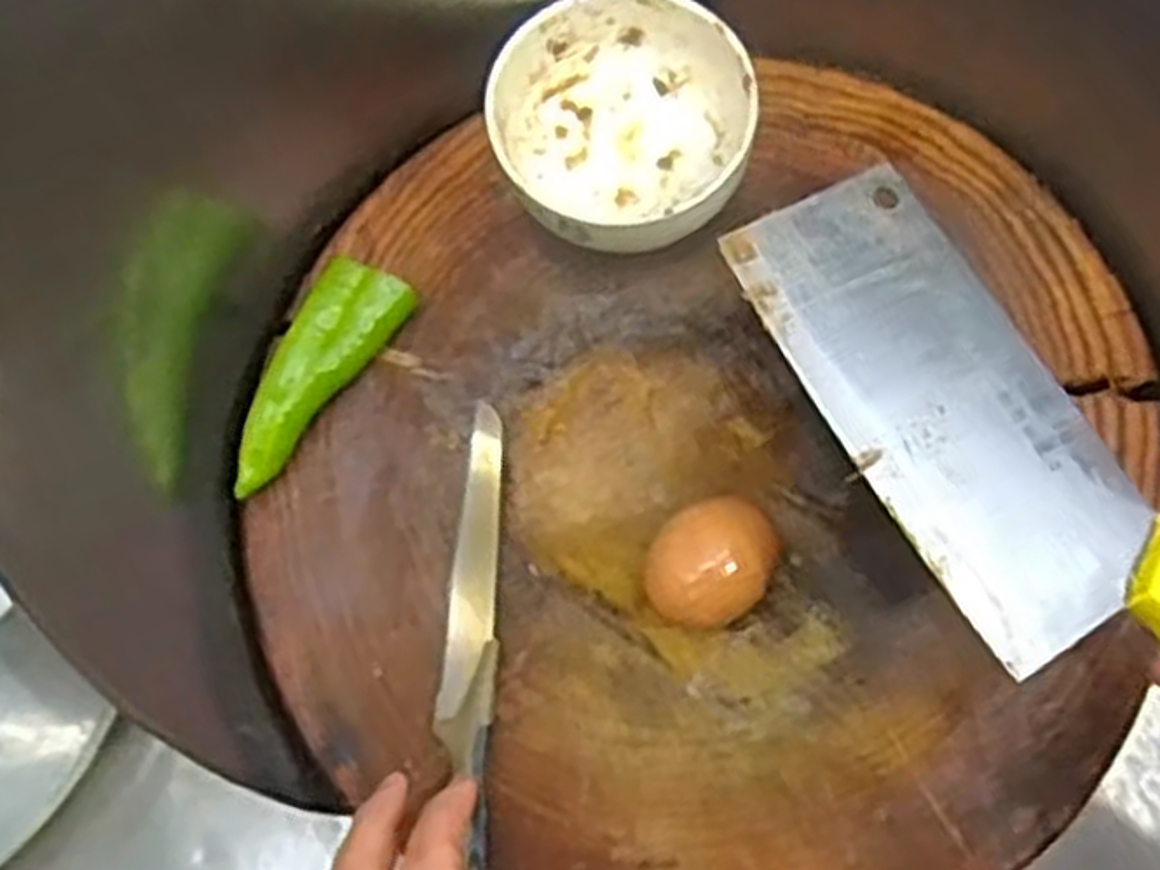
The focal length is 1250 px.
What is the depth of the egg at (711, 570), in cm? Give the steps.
Edge pixels: (644, 562), (779, 562)
Physical span: about 5.1 cm
Span in the image = 779 - 644 = 135 px
Distance = focal length * physical span / span in the image = 1250 * 5.1 / 135 = 47.2 cm
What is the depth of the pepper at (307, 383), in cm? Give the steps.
Edge pixels: (401, 277), (234, 496)
Physical span: about 11.1 cm
Span in the image = sqrt((401 - 234)^2 + (496 - 277)^2) = 275 px
Distance = focal length * physical span / span in the image = 1250 * 11.1 / 275 = 50.5 cm
